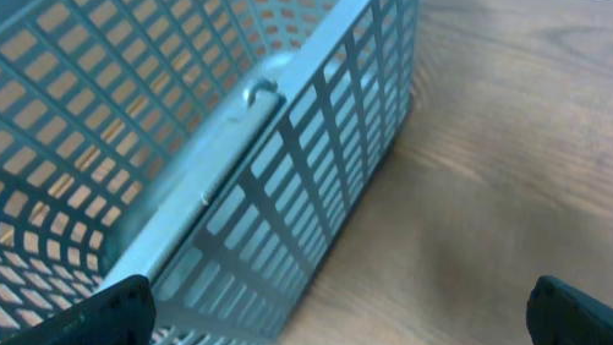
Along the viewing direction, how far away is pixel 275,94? 175 millimeters
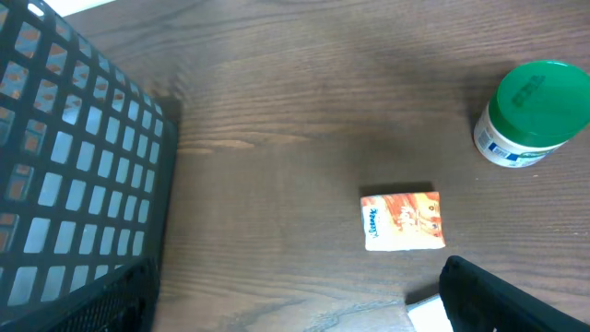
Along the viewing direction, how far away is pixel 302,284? 320 millimeters
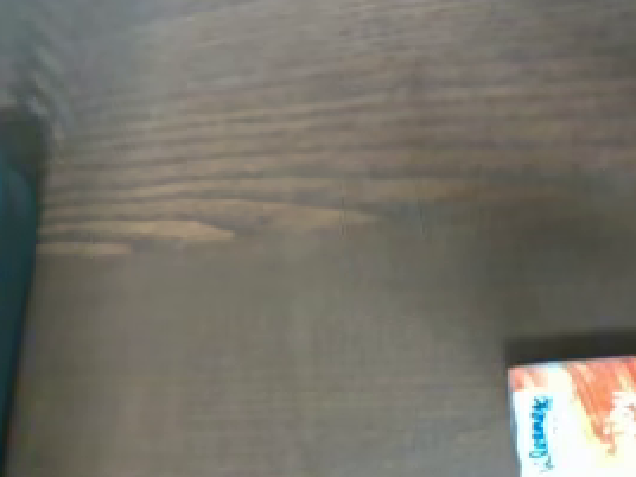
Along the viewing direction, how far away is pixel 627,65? 354 millimeters
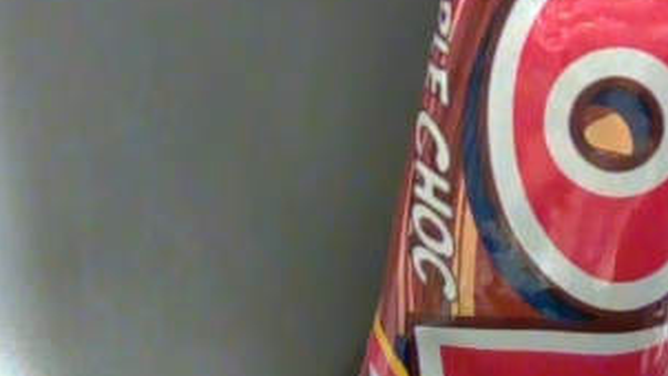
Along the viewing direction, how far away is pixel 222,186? 91 millimeters
